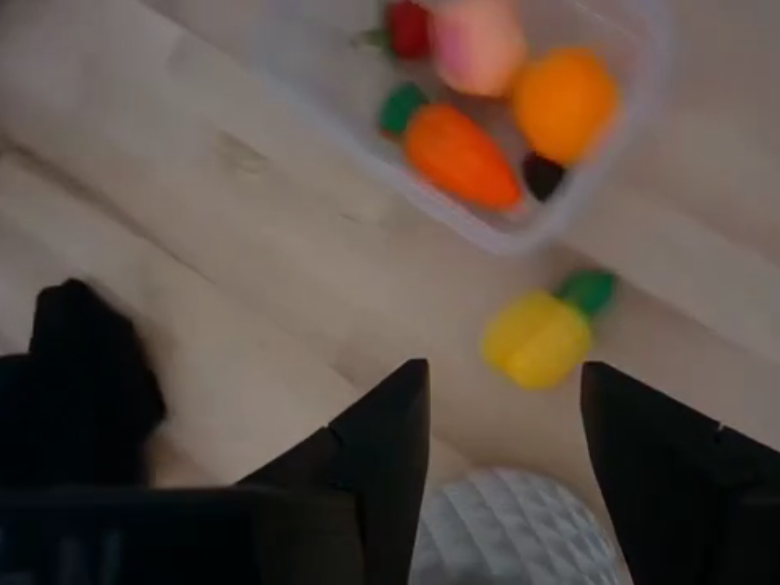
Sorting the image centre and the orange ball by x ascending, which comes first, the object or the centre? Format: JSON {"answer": "the centre"}
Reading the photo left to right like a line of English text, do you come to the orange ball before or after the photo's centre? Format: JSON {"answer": "after"}
